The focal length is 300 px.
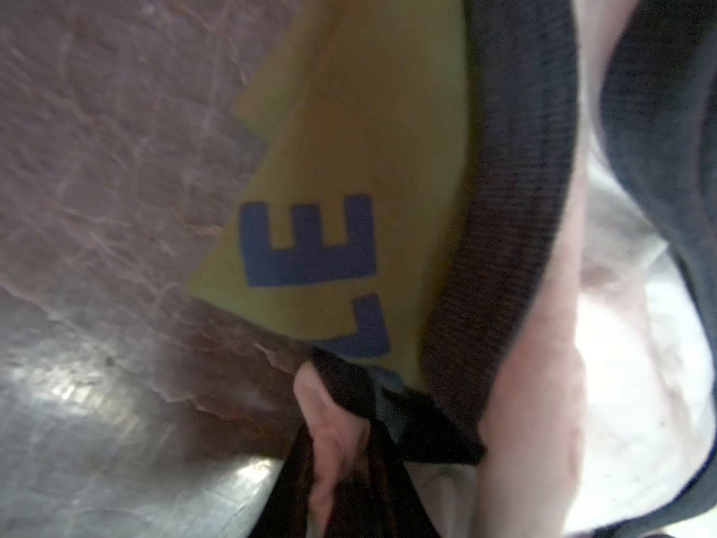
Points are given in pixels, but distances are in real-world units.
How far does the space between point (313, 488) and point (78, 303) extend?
0.223ft

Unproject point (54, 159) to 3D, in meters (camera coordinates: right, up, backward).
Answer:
(-0.066, 0.022, -0.062)

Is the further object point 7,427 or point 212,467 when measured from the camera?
point 212,467

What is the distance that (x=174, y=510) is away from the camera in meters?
0.085

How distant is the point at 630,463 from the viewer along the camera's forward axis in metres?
0.090

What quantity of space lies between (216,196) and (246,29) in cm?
3.8

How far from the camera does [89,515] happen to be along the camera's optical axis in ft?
0.251

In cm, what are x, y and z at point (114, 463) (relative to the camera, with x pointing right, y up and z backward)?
(-6.5, -4.8, -7.7)

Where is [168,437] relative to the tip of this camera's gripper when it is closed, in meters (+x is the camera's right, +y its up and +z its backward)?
(-0.047, 0.007, 0.013)

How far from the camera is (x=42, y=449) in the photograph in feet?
0.229

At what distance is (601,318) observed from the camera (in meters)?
0.074

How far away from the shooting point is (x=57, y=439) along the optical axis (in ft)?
0.232

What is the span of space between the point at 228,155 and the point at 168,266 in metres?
0.030

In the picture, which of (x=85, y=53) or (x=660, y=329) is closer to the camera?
(x=85, y=53)

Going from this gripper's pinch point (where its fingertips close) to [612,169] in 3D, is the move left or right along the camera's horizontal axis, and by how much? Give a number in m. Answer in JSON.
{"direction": "right", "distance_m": 0.061}

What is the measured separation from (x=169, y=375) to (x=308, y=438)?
40 millimetres

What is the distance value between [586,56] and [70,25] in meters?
0.106

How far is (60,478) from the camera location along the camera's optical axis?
0.072 metres

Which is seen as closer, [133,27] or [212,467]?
[133,27]

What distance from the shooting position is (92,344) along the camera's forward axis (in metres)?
0.070

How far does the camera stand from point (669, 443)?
9.1 cm

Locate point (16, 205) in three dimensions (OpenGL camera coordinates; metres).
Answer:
(-0.073, 0.013, -0.061)

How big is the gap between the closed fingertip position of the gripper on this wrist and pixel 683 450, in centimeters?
10.4
